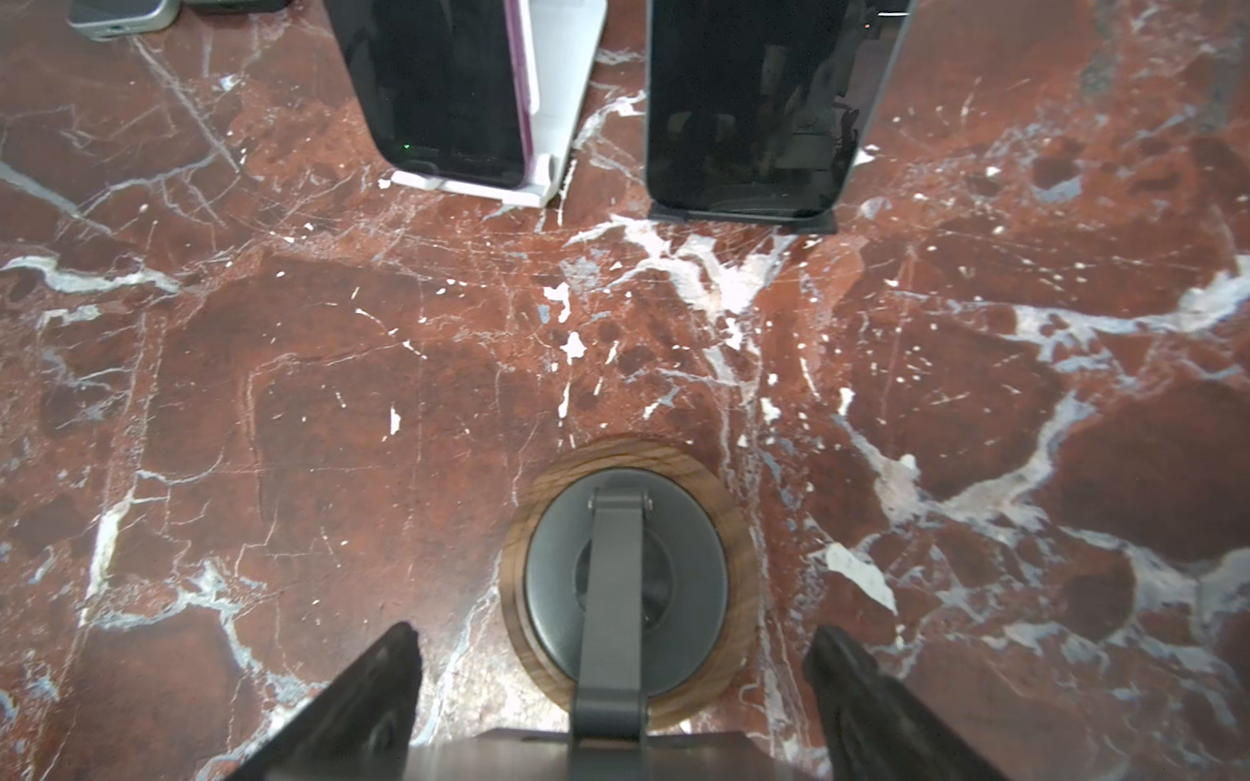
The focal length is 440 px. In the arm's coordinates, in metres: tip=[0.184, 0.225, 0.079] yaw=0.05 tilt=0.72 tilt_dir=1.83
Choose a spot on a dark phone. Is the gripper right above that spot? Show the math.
Dark phone: pixel (765, 77)
Where the gripper would land: (608, 637)
Error right in the picture ≈ 0.048 m
Error up in the picture ≈ 0.146 m
Picture right, in the arm's axes = (cos(yaw), sin(yaw)) = (cos(0.05), sin(0.05)) = (0.999, 0.050)
Picture up, in the arm's axes = (-sin(yaw), cos(yaw)) = (-0.050, 0.999)
Move = error right * picture right + error up * picture up = 0.048 * (0.999, 0.050) + 0.146 * (-0.050, 0.999) = (0.041, 0.148) m
Target = tip + move = (0.184, 0.225) + (0.041, 0.148) = (0.225, 0.373) m
Length of the move = sqrt(0.041^2 + 0.148^2) = 0.154 m
Lined up (within 0.02 m)? 0.154 >= 0.02, so no
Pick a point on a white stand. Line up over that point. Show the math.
White stand: pixel (557, 109)
Where the gripper would land: (608, 637)
Error right in the picture ≈ -0.032 m
Error up in the picture ≈ 0.194 m
Picture right, in the arm's axes = (cos(yaw), sin(yaw)) = (cos(0.05), sin(0.05)) = (0.999, 0.050)
Picture up, in the arm's axes = (-sin(yaw), cos(yaw)) = (-0.050, 0.999)
Move = error right * picture right + error up * picture up = -0.032 * (0.999, 0.050) + 0.194 * (-0.050, 0.999) = (-0.042, 0.192) m
Target = tip + move = (0.184, 0.225) + (-0.042, 0.192) = (0.142, 0.417) m
Length of the move = sqrt((-0.042)^2 + 0.192^2) = 0.197 m
Already lined up (within 0.02 m)? 0.197 >= 0.02, so no
